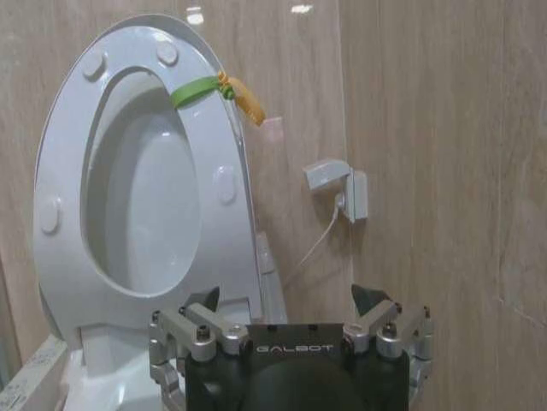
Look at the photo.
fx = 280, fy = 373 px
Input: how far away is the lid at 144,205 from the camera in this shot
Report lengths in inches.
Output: The depth is 22.2 inches.
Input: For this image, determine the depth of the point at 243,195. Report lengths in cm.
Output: Close to 45.4 centimetres.
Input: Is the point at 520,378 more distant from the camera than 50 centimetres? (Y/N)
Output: N
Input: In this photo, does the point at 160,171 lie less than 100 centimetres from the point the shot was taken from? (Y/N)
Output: Y
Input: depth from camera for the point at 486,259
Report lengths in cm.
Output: Maybe 35.8 centimetres.
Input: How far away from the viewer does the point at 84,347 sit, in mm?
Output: 514 millimetres or so.
